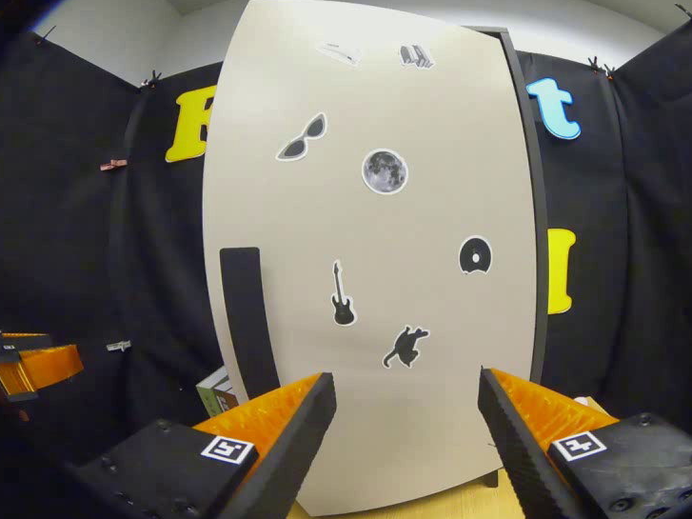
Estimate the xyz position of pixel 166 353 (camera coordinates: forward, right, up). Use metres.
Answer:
(0.914, -0.657, -0.385)

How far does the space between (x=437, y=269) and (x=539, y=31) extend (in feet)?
4.48

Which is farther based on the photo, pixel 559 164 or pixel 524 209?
pixel 559 164

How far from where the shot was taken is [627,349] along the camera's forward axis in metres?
0.76

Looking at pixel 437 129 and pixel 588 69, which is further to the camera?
pixel 588 69

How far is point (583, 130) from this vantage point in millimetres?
764

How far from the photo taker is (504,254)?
0.33m

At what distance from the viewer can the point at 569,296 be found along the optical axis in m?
0.85

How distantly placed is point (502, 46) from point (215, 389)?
2.792 ft

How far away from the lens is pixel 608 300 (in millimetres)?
826

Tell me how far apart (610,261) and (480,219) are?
0.93 metres

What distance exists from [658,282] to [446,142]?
3.339ft

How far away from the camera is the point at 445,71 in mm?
310

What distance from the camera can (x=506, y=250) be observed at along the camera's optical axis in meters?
0.33

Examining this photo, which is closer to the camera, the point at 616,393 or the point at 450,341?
the point at 450,341

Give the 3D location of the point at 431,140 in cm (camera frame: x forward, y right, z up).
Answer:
(31.7, 9.5, 15.5)

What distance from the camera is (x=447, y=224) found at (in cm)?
32.6
